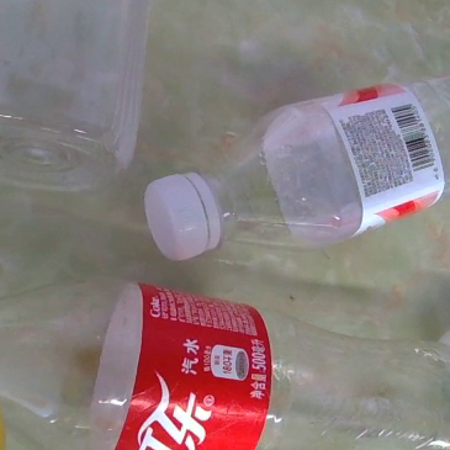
relative to the white-capped bottle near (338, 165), is the red Coke label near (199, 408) left or right in the picture?

left

Which way in the image, up or down, should the robot move the white-capped bottle to put it at the red Coke label?

down

Would advancing the gripper 7.2 centimeters along its pointing direction carry the fingertips beyond the point level with the red Coke label?

Yes

Can you tell me whether moving the gripper 6 centimeters forward would leave its fingertips short of the white-capped bottle?

Yes

